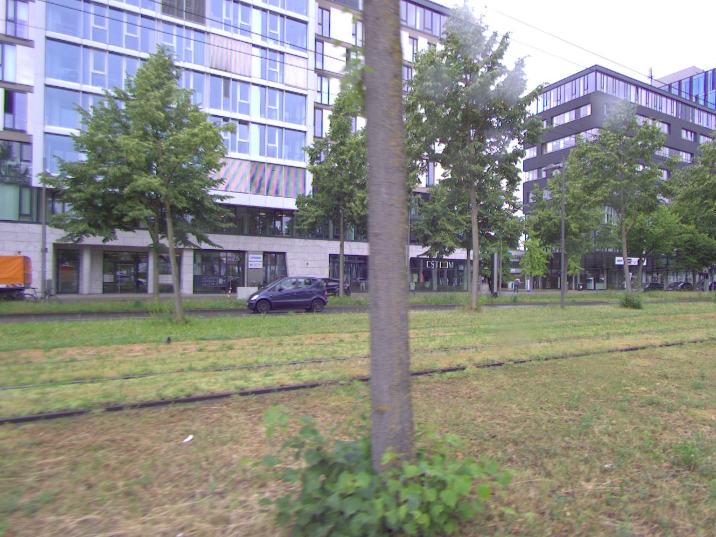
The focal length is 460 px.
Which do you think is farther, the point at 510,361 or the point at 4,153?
the point at 4,153

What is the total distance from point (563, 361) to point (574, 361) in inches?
8.3

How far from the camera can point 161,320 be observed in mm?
12173

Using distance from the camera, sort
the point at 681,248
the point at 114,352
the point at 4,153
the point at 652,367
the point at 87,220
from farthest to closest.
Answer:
the point at 681,248 > the point at 4,153 > the point at 87,220 > the point at 114,352 > the point at 652,367

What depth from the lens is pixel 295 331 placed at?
10775mm

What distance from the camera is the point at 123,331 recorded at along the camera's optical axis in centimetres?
1017

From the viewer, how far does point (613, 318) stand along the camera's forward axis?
45.7ft

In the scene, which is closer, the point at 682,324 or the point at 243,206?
the point at 682,324

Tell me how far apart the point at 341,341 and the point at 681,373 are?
18.4ft

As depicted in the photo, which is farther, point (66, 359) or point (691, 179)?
point (691, 179)

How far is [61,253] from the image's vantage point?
38102 mm

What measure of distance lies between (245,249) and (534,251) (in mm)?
33831

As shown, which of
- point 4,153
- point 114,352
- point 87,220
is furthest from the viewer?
point 4,153

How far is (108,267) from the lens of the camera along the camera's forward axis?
118 feet

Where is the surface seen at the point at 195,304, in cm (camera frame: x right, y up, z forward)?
(-741, -159, 2171)

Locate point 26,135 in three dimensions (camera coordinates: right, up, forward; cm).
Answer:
(-2174, 841, 3197)

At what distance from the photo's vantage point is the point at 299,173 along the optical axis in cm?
3791

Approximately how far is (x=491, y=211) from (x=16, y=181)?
31.5 meters

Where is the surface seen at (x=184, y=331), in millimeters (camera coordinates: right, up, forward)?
(-3709, -1315, 10180)

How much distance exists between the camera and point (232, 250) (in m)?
38.5

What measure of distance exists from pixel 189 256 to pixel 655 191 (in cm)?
3170

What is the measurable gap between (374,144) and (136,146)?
444 inches

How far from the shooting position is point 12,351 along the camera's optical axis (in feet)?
26.3
